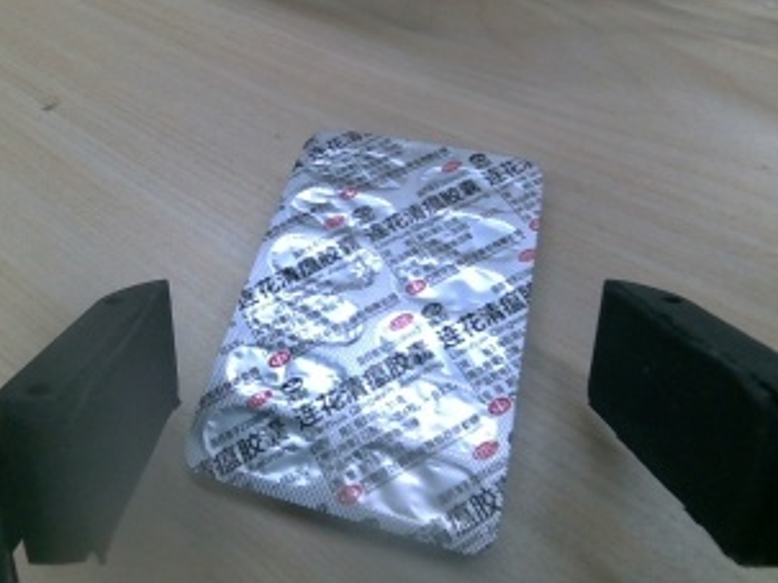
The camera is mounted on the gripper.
What's the silver blister pack near [355, 422]'s width, in centimetres? Tell me briefly.
Answer:
Something like 5.7 cm.
From this vantage point, how far off is the silver blister pack near [355, 422], in centimetres? Answer in a sentence.
Answer:
The silver blister pack near [355, 422] sits about 10.3 cm away.
